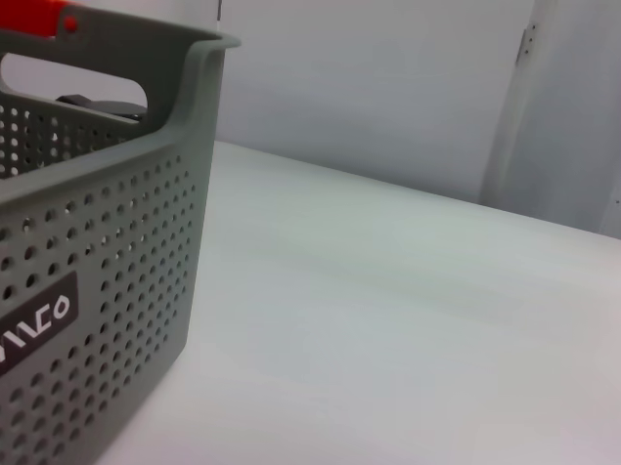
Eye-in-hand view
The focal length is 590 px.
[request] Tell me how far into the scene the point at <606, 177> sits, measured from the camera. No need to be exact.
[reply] 79 cm
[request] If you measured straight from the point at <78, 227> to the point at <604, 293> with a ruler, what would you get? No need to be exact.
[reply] 51 cm
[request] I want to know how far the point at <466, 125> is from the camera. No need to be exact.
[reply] 80 cm
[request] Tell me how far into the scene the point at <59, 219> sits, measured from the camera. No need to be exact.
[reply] 20 cm
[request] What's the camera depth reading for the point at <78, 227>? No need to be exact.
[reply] 21 cm
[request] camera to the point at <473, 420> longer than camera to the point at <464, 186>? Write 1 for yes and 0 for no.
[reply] 0
